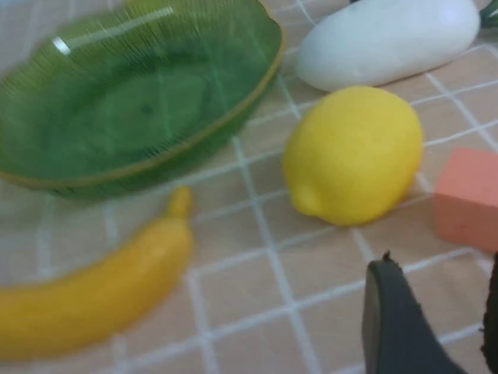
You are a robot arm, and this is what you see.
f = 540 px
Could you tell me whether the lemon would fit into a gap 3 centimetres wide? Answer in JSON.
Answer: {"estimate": false}
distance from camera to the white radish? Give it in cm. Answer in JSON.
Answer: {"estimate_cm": 35.3}
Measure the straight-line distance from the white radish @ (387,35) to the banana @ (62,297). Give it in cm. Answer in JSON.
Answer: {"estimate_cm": 25.4}
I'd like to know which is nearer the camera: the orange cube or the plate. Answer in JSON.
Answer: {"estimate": "orange cube"}
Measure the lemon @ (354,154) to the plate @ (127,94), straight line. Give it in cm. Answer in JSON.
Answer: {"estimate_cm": 26.6}
